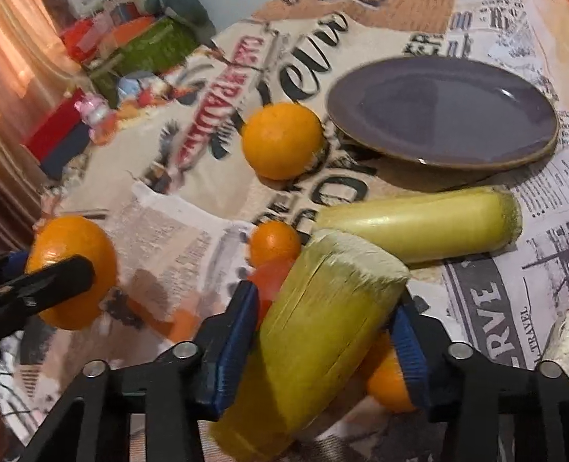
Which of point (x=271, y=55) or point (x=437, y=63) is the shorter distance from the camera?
Point (x=437, y=63).
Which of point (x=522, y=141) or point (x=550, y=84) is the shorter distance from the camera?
Point (x=522, y=141).
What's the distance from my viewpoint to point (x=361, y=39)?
~13.5 inches.
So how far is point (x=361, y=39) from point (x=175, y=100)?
~9.6 inches.
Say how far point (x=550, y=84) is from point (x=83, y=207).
~21.4 inches.
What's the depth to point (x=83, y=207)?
~13.7 inches.
